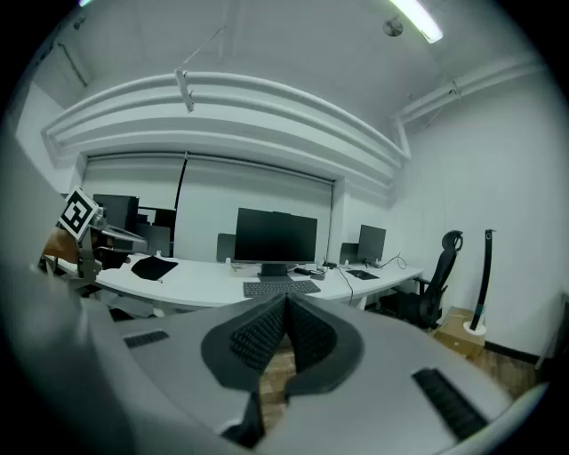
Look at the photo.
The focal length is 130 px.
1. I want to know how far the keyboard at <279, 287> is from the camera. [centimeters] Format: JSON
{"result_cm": 70.8}
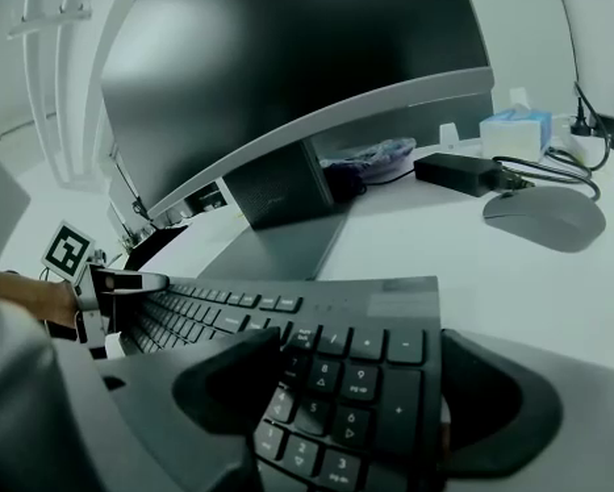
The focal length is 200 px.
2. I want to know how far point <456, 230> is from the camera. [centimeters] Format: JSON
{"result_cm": 15.2}
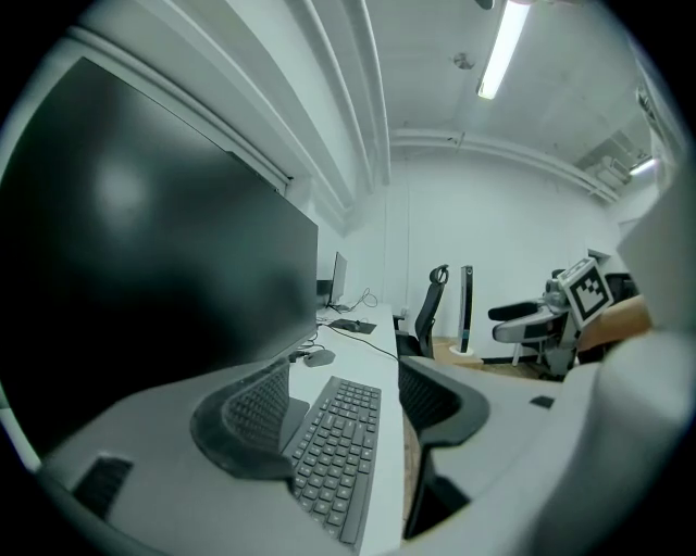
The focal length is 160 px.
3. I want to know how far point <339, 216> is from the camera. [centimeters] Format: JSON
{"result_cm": 195.7}
